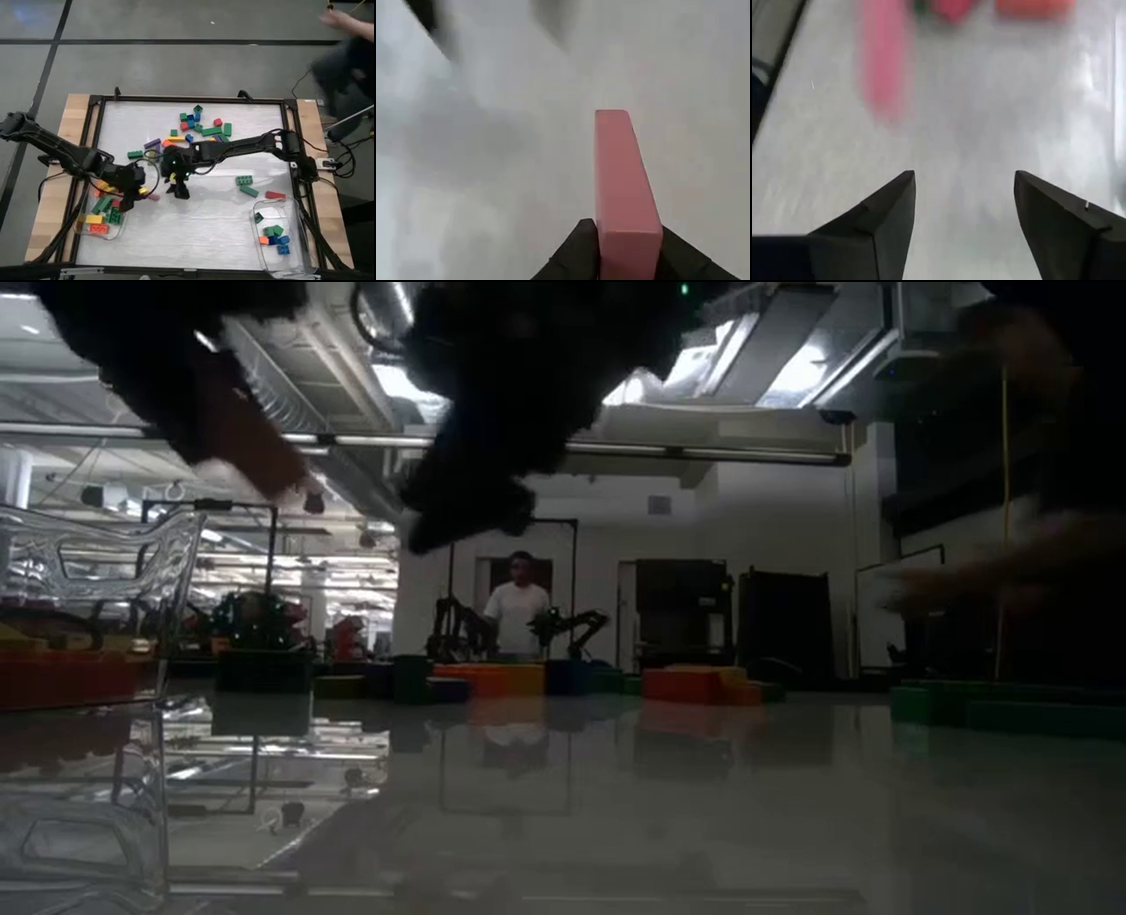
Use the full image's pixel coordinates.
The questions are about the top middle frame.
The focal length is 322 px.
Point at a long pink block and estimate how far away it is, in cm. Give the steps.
Location: (625, 221)
Edges: (596, 205), (655, 205)
Apparent size = 655 - 596 = 59 px
True size ≈ 1.5 cm
Distance = focal length · true size / apparent size = 322 · 1.5 / 59 = 8.2 cm
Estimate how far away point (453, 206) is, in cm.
21.1
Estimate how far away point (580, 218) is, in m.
0.24
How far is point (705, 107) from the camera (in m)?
0.30
